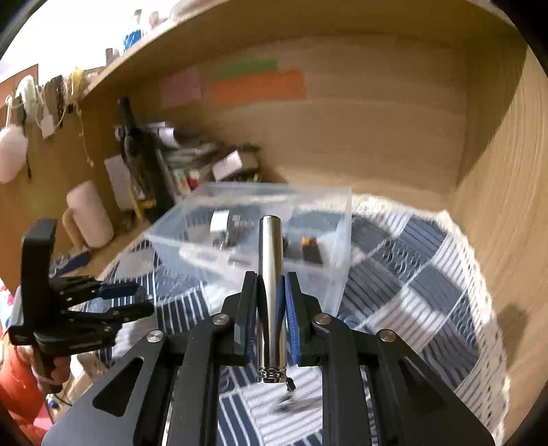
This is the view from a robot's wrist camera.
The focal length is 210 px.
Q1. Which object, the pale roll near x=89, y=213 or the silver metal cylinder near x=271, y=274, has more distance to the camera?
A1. pale roll

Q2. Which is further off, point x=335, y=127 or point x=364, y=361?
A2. point x=335, y=127

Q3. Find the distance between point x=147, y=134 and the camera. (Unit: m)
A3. 0.349

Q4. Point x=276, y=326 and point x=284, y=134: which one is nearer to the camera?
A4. point x=276, y=326

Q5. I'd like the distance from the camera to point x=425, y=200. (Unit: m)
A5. 0.338

